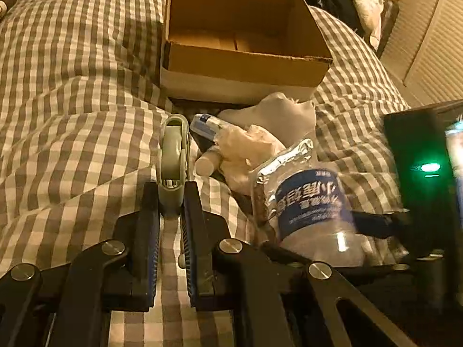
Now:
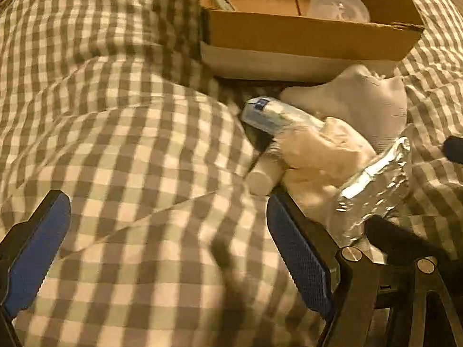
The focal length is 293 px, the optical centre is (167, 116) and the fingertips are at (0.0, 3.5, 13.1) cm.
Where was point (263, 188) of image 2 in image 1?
[207, 170]
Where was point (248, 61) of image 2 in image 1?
[195, 85]
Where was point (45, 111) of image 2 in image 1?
[36, 114]
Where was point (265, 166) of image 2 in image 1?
[208, 155]
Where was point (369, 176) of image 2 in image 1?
[280, 162]
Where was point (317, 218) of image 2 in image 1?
[244, 191]
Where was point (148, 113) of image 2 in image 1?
[125, 115]
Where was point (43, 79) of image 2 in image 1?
[33, 89]
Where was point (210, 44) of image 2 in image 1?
[168, 69]
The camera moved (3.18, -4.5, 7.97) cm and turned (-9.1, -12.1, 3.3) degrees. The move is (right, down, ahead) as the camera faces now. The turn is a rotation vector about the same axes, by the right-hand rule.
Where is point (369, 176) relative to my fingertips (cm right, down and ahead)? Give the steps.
In image 1: (280, 162)
Lens distortion: too large to triangulate
Depth ≈ 14.5 cm
Right of the camera ≈ 12.4 cm
Down from the camera ≈ 3.7 cm
From the fingertips = (right, down, depth) − fingertips = (12.4, 3.7, 14.5) − (0.0, 3.5, 13.1) = (12.4, 0.2, 1.4) cm
Between the fingers? no
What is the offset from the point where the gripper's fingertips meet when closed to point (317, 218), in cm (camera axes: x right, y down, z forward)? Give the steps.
In image 1: (244, 191)
Lens distortion: too large to triangulate
Depth ≈ 15.3 cm
Right of the camera ≈ 9.1 cm
Down from the camera ≈ 6.2 cm
From the fingertips = (right, down, depth) − fingertips = (9.1, 6.2, 15.3) − (0.0, 3.5, 13.1) = (9.1, 2.7, 2.2) cm
Between the fingers? no
